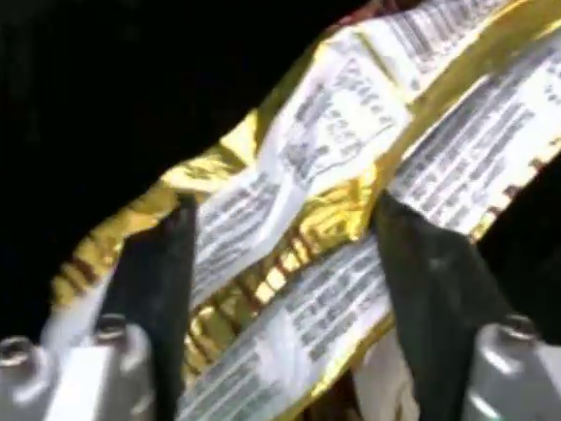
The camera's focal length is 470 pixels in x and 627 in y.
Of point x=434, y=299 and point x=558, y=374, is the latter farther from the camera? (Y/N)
N
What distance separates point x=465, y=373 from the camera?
3.5 in
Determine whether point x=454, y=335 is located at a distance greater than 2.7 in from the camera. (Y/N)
Y
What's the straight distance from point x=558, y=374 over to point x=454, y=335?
0.8 in
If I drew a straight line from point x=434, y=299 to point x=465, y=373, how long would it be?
0.6 in
